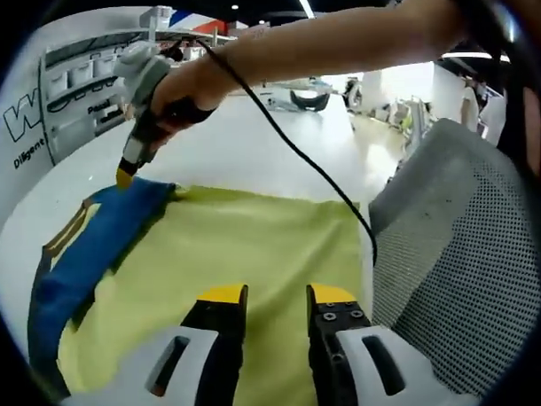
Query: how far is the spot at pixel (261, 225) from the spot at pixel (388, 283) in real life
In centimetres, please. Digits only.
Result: 14.7
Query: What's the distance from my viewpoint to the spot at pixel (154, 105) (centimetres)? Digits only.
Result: 15.7
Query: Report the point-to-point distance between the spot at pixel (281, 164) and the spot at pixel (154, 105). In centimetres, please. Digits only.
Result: 21.8
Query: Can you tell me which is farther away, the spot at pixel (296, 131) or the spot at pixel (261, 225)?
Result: spot at pixel (296, 131)
